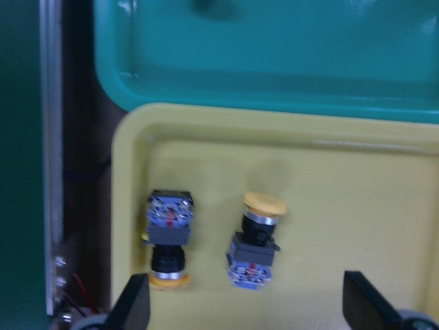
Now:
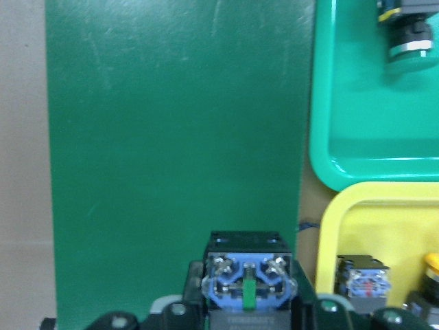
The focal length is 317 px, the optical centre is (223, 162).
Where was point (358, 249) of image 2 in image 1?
[177, 185]
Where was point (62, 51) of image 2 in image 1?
out of view
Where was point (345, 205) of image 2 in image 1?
[136, 127]
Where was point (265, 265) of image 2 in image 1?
out of view
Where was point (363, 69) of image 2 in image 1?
out of view
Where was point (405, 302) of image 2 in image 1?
[230, 243]
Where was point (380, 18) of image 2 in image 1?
out of view
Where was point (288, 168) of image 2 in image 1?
[27, 64]
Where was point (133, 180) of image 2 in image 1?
out of view
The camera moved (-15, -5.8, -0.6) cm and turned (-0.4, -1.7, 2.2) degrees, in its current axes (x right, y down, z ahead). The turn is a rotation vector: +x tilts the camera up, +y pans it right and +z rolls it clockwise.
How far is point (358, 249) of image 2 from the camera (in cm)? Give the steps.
Same point in image 1: (177, 185)
Lens distortion: small
Corrected for the turn = (177, 185) rotated by (0.4, 1.7, -2.2) degrees = (187, 184)
Shift in x = 187 - 358 = -171 px
Pixels from centre = 187 - 223 = -36 px
Depth = (focal length * move right - pixels from centre * move ahead) / shift = (317 * (-15) - (-36) * (-0.6)) / (-171) = (-4755 - 21.6) / (-171) = -4776.6 / (-171) = 27.9 cm
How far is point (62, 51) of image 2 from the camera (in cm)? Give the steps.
Same point in image 1: out of view, so can't triangulate
Depth by eye ≈ 17.2 cm
